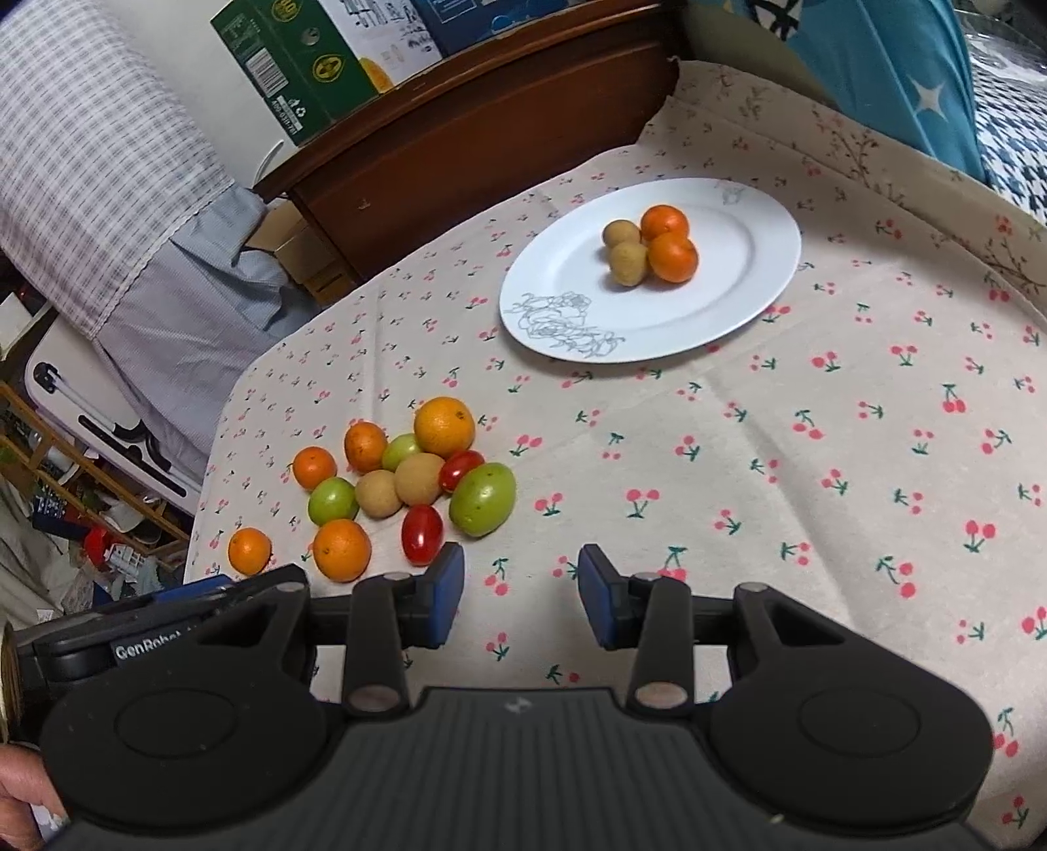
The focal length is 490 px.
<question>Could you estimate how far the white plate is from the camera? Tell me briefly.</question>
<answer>The depth is 0.311 m.</answer>
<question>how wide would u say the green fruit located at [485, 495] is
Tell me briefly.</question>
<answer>I'd put it at 0.036 m.</answer>
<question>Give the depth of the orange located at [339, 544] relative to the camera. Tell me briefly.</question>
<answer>Its depth is about 0.240 m.</answer>
